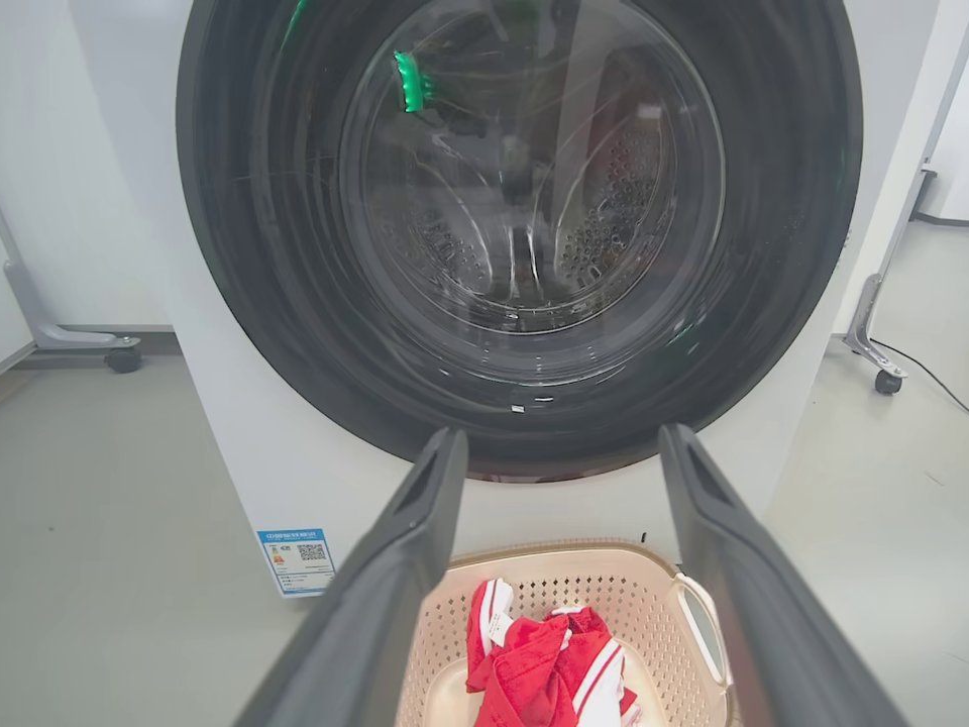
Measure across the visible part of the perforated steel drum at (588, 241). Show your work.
True size ~ 45.1 cm
Endpoints: (200, 241), (840, 241)
Size in pixels = 840 - 200 = 640 px
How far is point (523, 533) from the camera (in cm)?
53.2
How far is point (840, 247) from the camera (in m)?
0.365
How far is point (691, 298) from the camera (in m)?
0.417
